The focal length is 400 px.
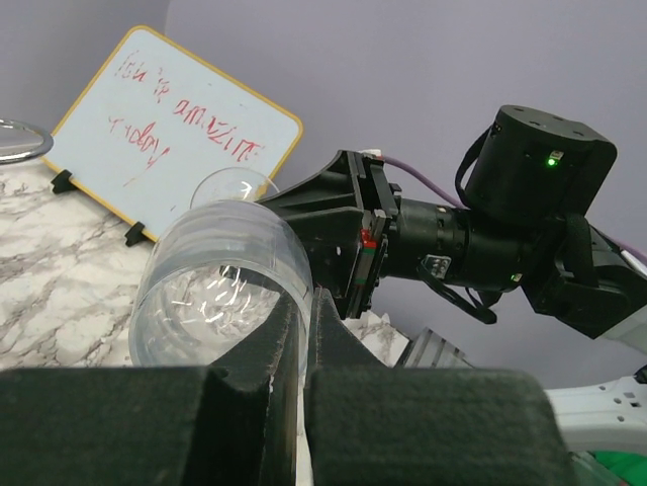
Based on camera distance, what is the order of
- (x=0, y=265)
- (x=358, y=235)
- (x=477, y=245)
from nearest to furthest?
(x=358, y=235), (x=477, y=245), (x=0, y=265)

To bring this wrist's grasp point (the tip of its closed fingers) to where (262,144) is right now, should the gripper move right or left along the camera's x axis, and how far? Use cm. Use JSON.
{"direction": "left", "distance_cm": 9.2}

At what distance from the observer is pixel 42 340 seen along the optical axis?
1.452ft

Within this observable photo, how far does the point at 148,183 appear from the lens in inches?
24.16

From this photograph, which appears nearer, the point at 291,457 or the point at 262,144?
the point at 291,457

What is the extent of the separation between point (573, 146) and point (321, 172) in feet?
0.497

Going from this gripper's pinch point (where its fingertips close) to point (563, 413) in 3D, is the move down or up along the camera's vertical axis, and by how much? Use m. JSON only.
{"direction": "down", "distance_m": 0.149}

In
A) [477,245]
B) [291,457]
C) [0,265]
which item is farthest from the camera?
[0,265]

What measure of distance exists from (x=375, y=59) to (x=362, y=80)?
38mm

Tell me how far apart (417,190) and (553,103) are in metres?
0.230

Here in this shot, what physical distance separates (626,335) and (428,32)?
0.483m

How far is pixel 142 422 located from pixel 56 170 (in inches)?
29.28

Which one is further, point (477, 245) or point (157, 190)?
point (157, 190)

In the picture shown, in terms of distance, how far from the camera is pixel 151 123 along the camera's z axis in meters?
0.626

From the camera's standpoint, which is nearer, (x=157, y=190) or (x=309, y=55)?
(x=157, y=190)

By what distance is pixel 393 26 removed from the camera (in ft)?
1.961

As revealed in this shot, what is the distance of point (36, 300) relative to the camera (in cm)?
47.6

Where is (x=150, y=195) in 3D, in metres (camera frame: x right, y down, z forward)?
(-0.274, -0.081, 0.611)

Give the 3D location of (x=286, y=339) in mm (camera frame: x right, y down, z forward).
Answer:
(-10, 22, 96)

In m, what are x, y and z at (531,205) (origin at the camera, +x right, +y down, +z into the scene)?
(0.127, -0.027, 0.245)

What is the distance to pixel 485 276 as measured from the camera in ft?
0.893

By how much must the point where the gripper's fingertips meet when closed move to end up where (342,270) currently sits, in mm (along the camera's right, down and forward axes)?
(17, -4, 104)

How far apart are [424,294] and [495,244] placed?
48.0cm

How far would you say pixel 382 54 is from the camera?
619 millimetres

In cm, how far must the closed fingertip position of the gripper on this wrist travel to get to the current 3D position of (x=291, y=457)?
6.3

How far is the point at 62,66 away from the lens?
66.1 cm

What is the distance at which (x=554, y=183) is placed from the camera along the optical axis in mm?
237
